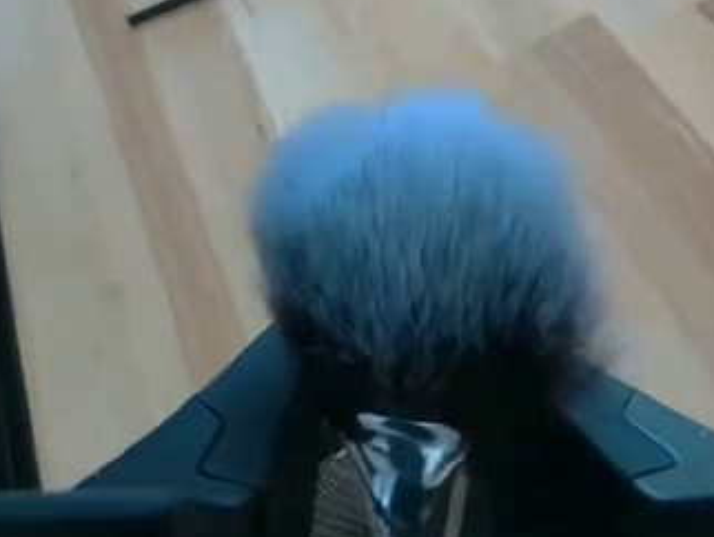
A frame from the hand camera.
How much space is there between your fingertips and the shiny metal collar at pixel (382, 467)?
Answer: Around 3.2 cm, I'd say.
